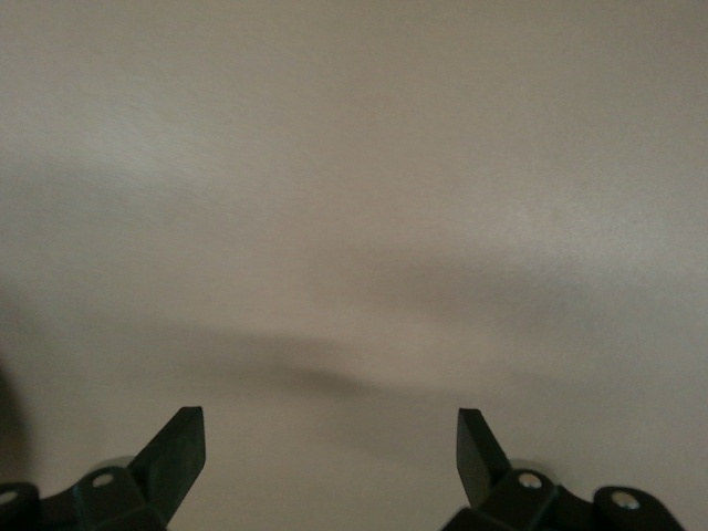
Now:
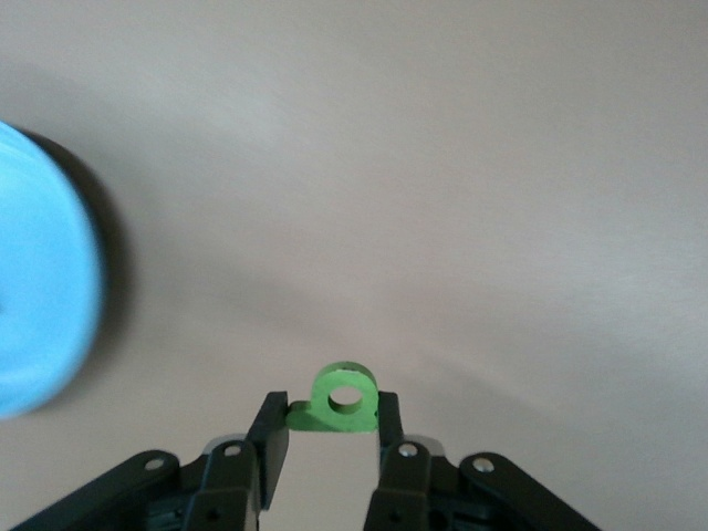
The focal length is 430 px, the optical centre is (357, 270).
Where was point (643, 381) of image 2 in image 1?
[633, 383]
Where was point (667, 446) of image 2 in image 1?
[674, 445]
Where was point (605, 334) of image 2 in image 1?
[584, 344]
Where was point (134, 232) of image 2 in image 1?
[4, 362]
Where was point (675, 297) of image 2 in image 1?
[645, 286]
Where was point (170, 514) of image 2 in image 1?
on the gripper
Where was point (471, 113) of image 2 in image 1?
[381, 133]
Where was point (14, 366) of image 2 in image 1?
out of view
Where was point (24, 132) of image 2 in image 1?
out of view
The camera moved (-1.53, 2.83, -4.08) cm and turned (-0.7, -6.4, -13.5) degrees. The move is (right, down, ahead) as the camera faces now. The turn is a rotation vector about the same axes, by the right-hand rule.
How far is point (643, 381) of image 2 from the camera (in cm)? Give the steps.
Match in image 1: (633, 383)
Lens distortion: small
With the camera's turn undone = (633, 383) rotated by (0.7, 6.4, 13.5) degrees = (667, 458)
Disparity in y = 458 − 381 = 77 px
Pixels from centre = 458 − 270 = 188 px
Depth = (focal length × move down − pixels from centre × move ahead) ÷ disparity = (430 × 2.83 − 188 × (-4.08)) ÷ 77 = (1216.9 − (-767.04)) ÷ 77 = 1983.94 ÷ 77 = 25.8 cm
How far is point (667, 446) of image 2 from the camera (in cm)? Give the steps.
Match in image 1: (674, 445)
Lens distortion: small
With the camera's turn undone = (674, 445) rotated by (0.7, 6.4, 13.5) degrees = (697, 535)
Disparity in y = 535 − 446 = 89 px
Pixels from centre = 535 − 270 = 265 px
Depth = (focal length × move down − pixels from centre × move ahead) ÷ disparity = (430 × 2.83 − 265 × (-4.08)) ÷ 89 = (1216.9 − (-1081.2)) ÷ 89 = 2298.1 ÷ 89 = 25.8 cm
